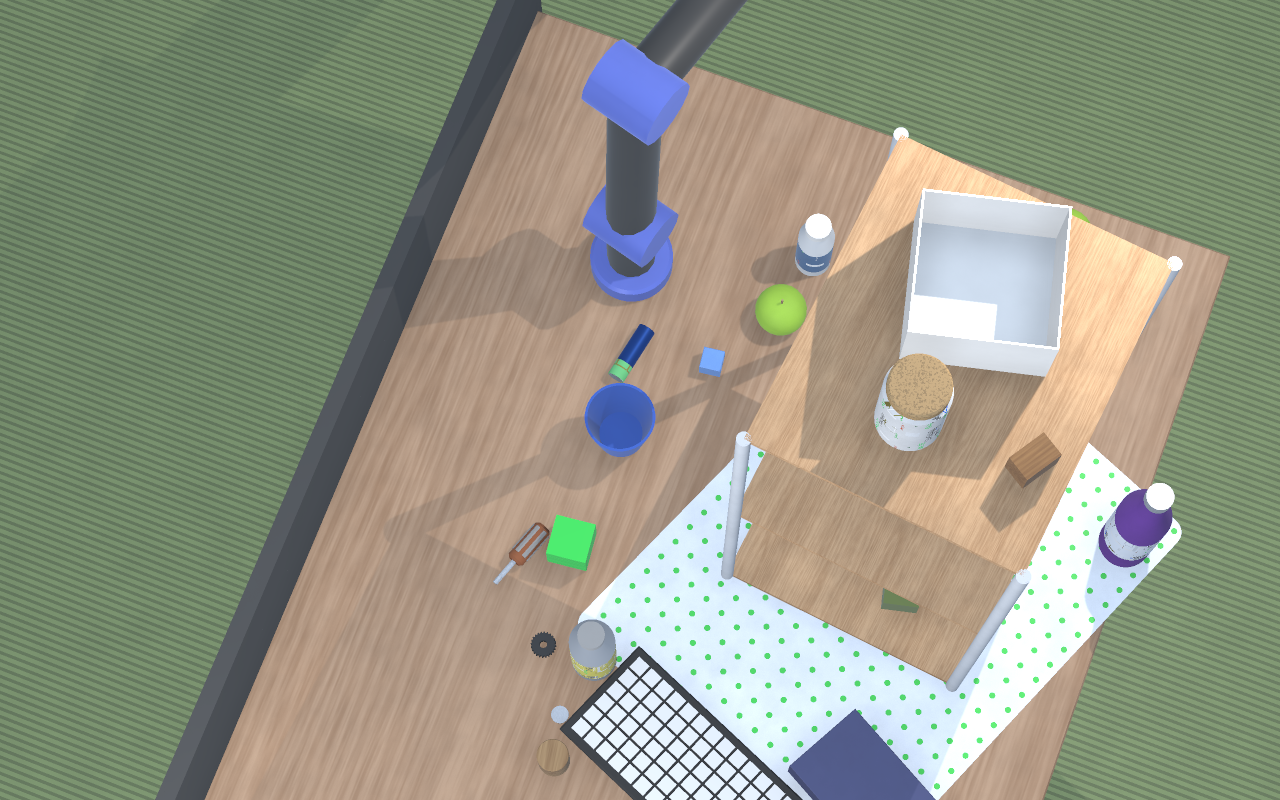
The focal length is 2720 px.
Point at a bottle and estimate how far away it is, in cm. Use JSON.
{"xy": [1137, 525], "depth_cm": 296.9}
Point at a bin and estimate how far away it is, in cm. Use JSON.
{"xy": [986, 282], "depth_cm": 255.2}
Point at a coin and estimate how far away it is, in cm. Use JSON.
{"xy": [559, 714], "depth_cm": 308.0}
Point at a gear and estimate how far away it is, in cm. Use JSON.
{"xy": [545, 650], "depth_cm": 309.2}
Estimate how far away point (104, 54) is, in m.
3.966
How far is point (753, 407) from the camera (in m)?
3.174
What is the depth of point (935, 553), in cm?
280.4
